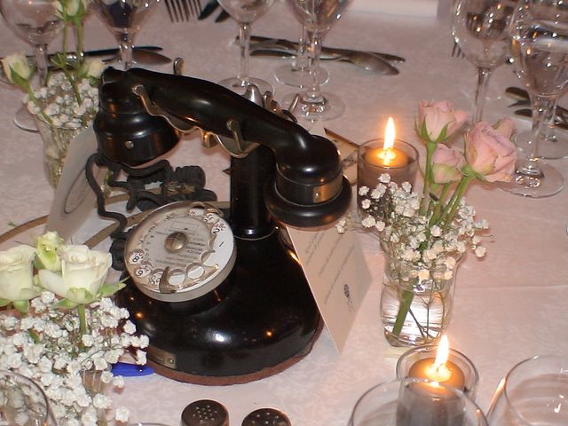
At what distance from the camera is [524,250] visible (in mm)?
1108

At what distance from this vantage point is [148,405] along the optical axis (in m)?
0.88

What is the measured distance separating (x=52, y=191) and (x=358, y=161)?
0.42m

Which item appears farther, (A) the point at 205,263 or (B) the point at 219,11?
(B) the point at 219,11

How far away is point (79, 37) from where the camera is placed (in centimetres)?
110

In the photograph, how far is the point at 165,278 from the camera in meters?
0.86

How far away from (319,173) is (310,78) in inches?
28.2

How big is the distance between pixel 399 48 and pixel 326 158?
86 centimetres

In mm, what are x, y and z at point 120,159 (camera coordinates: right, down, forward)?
(-169, -55, 903)

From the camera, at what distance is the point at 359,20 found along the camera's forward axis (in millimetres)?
1647

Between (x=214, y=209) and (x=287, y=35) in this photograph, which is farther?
(x=287, y=35)

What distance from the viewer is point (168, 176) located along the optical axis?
1.10 m

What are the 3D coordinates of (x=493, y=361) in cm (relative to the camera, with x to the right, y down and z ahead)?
(23, 16, 94)

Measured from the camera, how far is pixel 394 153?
1093mm

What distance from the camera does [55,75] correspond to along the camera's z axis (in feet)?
3.67

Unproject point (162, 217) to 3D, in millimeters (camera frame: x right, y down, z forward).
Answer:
(-129, 5, 932)

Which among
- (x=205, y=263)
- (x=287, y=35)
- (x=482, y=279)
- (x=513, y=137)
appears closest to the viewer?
(x=205, y=263)

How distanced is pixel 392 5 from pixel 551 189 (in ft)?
1.95

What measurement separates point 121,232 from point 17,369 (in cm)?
36

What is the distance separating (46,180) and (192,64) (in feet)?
1.34

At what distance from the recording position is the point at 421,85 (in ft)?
4.81

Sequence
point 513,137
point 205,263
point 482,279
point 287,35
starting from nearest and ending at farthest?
point 205,263
point 482,279
point 513,137
point 287,35

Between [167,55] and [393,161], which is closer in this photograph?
[393,161]
